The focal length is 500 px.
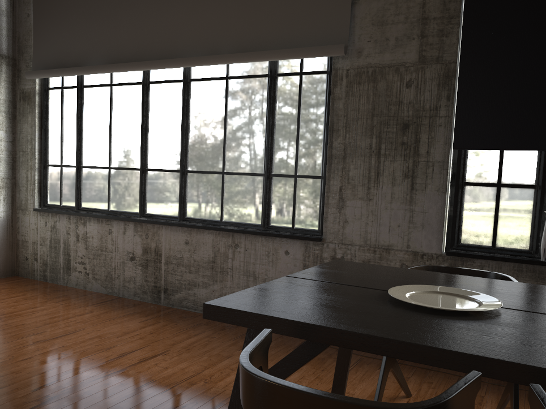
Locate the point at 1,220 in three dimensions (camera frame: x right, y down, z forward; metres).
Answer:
(-3.74, 0.23, 6.94)

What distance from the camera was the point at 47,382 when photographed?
3610 millimetres

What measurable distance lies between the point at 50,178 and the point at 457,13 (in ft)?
17.9

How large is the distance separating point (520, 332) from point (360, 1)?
3.66m

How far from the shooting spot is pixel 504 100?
419 centimetres

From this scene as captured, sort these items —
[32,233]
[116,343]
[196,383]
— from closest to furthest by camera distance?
[196,383]
[116,343]
[32,233]

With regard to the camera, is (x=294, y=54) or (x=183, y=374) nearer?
(x=183, y=374)

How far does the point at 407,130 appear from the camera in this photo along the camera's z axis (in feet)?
14.9

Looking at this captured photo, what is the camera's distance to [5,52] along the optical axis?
22.5ft

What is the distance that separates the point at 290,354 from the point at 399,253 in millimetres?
2732

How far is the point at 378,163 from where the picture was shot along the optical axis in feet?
15.3

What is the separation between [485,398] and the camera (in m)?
3.69

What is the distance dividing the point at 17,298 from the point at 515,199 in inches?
215

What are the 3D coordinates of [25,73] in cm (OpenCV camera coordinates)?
(-339, -179, 695)

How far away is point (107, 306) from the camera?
5740mm

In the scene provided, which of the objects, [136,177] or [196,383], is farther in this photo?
[136,177]

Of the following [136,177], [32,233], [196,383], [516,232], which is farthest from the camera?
[32,233]

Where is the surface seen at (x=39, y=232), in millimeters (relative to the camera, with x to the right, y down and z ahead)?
(-3203, 390, 6900)

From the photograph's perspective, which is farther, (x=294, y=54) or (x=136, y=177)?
(x=136, y=177)

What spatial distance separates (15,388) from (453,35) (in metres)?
4.42

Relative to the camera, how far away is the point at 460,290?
2603mm

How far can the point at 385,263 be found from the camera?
4657 millimetres

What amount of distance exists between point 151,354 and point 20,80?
186 inches
